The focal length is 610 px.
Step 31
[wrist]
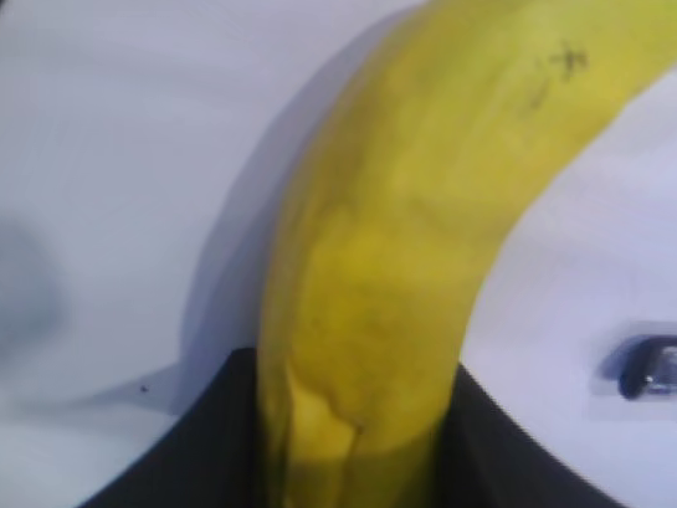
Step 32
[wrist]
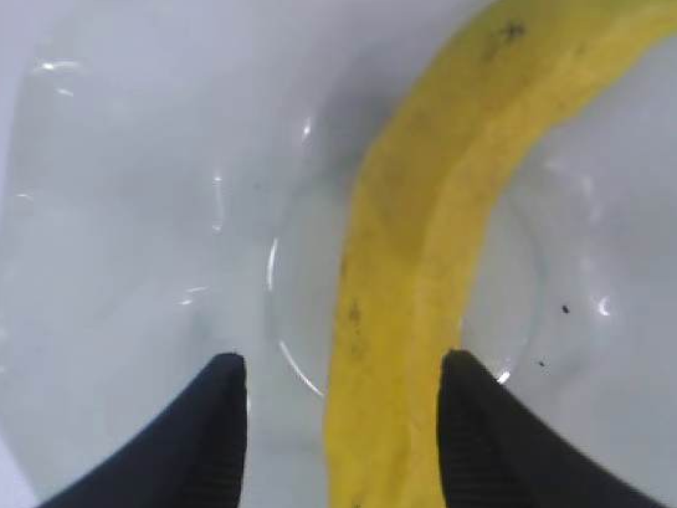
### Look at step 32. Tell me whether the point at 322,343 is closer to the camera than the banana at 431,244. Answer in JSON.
{"value": false}

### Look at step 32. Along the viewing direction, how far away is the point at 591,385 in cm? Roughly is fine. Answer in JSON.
{"value_cm": 21}

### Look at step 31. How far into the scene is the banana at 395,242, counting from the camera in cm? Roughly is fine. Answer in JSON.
{"value_cm": 8}

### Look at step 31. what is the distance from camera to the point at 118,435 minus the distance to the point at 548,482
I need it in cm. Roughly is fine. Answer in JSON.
{"value_cm": 5}

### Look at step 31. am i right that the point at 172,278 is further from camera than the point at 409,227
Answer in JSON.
{"value": true}

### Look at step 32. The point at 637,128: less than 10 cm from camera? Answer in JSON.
{"value": false}

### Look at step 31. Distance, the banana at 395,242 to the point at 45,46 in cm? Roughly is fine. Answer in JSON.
{"value_cm": 7}

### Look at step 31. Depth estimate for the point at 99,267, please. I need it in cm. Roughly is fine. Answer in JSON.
{"value_cm": 12}

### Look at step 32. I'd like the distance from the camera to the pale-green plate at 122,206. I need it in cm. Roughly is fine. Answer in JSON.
{"value_cm": 16}

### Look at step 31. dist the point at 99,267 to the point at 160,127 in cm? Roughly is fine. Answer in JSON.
{"value_cm": 3}

